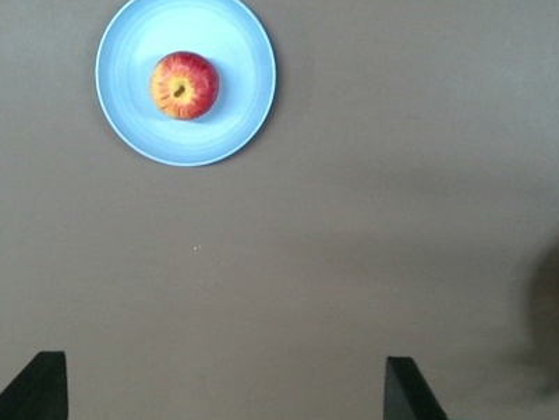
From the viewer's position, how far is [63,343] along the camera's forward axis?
67.4 centimetres

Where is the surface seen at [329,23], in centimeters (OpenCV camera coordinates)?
(5.6, -20.9, 59.7)

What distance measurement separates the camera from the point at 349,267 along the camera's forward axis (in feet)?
2.151

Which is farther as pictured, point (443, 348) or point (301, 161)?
point (443, 348)

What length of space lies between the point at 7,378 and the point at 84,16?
46.1 centimetres

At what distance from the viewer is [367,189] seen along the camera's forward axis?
2.087 feet

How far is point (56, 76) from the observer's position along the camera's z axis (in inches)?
23.84

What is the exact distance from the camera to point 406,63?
0.607m

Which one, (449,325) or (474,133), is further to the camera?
(449,325)

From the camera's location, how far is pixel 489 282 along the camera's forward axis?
2.171 ft

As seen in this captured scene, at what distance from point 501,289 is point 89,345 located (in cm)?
50.9

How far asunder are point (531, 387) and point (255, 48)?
0.533 metres

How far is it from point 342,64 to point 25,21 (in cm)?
36.3

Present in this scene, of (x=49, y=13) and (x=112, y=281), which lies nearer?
(x=49, y=13)

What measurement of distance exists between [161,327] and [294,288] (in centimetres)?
17.3

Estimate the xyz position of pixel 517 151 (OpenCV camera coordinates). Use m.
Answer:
(0.275, -0.068, 0.629)

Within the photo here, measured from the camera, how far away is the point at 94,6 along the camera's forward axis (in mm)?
590

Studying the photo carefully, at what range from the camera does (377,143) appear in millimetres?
625

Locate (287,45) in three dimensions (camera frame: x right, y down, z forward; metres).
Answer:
(0.009, -0.186, 0.602)

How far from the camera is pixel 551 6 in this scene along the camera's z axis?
0.596 m

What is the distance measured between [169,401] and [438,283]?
0.366 meters
